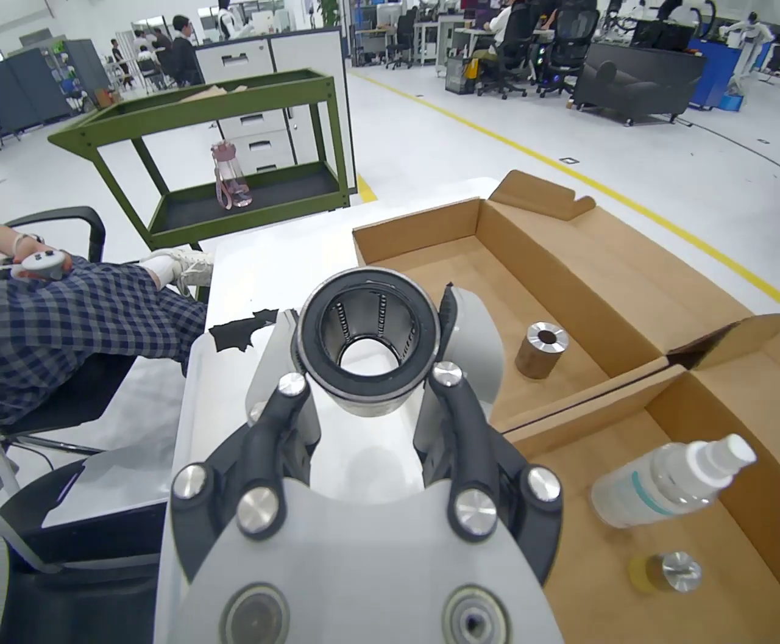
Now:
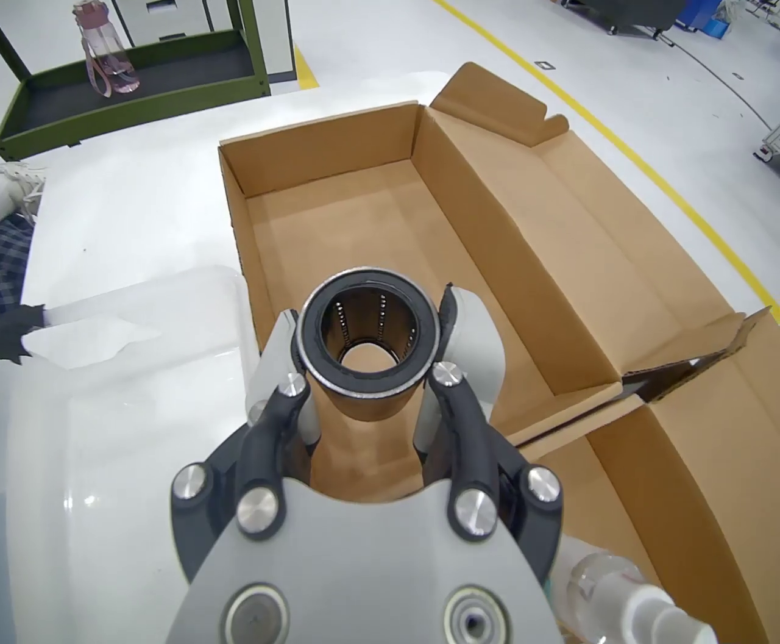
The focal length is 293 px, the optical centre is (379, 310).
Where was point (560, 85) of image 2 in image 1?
[584, 173]
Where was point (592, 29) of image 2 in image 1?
[608, 124]
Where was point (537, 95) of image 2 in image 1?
[566, 184]
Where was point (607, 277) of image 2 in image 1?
[645, 299]
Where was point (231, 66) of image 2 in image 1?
[319, 186]
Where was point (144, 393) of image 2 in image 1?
hidden
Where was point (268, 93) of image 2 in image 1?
[348, 203]
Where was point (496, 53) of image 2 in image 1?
[523, 157]
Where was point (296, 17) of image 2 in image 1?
[356, 148]
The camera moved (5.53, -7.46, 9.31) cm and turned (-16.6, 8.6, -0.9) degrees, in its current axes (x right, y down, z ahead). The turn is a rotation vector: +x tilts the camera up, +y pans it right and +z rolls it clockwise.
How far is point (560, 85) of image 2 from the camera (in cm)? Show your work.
Match in image 1: (584, 173)
Lens distortion: too large to triangulate
Estimated depth ≈ 170.3 cm
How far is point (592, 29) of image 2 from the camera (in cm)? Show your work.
Match in image 1: (608, 124)
Lens distortion: too large to triangulate
Estimated depth ≈ 229.4 cm
